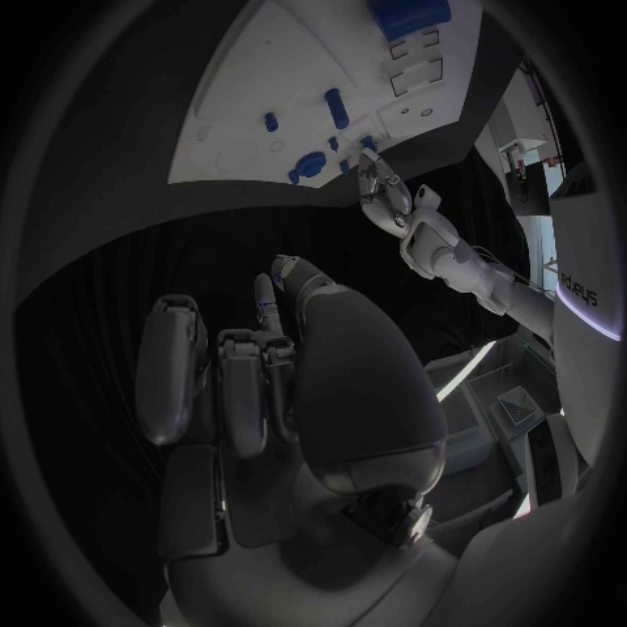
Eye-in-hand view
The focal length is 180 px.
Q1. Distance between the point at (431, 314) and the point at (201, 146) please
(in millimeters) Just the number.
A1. 1200

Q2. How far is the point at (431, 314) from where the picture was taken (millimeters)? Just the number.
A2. 940

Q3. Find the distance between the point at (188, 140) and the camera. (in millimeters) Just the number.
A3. 128

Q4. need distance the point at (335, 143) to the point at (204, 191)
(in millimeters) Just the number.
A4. 233

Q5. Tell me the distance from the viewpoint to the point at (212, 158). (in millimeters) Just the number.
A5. 177

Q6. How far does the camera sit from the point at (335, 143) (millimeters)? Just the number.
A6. 243

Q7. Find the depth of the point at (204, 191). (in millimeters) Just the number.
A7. 241

